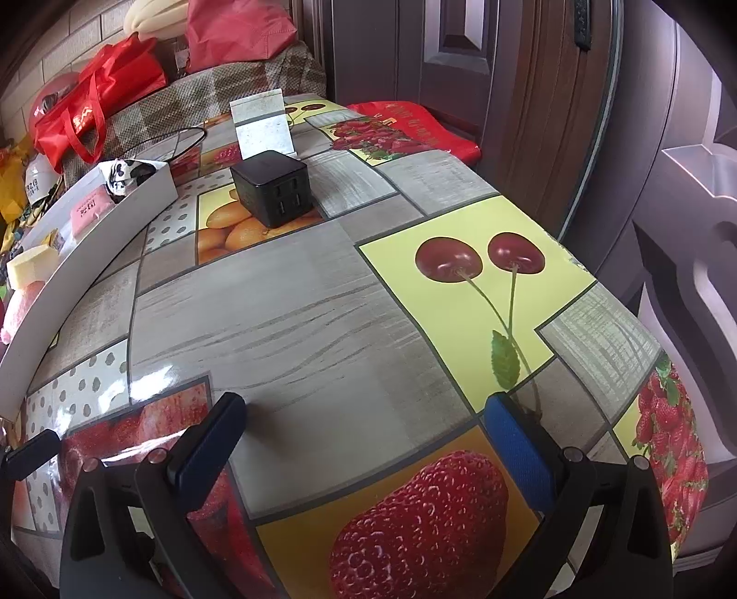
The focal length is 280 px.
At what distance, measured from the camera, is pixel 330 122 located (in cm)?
32.1

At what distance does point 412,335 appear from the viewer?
13.2cm

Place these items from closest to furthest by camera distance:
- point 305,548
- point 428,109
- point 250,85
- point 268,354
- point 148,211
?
point 305,548 < point 268,354 < point 148,211 < point 250,85 < point 428,109

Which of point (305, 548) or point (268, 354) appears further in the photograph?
point (268, 354)

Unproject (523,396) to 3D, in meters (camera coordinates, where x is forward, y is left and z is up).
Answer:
(0.109, -0.071, -0.038)

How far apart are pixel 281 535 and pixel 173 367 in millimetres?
98

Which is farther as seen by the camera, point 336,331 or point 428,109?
point 428,109

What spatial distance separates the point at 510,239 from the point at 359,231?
10.0cm

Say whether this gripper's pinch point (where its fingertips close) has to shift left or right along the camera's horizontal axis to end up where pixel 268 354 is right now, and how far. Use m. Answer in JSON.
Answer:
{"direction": "left", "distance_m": 0.047}

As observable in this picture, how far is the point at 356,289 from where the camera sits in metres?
0.151

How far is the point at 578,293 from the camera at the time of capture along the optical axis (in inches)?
5.40

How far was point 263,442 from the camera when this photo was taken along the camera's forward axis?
4.05 inches

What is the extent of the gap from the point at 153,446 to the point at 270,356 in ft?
0.256

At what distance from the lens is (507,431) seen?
0.084 meters

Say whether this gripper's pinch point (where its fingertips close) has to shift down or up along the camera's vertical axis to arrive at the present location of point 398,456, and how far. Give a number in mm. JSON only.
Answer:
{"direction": "down", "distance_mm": 19}

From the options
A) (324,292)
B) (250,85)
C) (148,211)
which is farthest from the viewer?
(250,85)

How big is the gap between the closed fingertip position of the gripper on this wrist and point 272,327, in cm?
5.6

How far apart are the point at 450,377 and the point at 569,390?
0.063 metres

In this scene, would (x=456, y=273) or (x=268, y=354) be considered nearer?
(x=268, y=354)

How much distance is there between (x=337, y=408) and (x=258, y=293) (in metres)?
0.080

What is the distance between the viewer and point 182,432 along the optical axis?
0.103 meters

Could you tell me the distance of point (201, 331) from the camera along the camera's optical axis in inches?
5.36

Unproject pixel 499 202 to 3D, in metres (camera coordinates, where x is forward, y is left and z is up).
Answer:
(0.188, -0.102, 0.084)

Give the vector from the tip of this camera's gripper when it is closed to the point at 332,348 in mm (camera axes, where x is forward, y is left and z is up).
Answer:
(0, 16, 20)

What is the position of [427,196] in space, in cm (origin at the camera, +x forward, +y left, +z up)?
(19.6, -4.7, 8.7)

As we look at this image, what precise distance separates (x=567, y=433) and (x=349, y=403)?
10.1 cm

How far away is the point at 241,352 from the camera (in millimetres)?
129
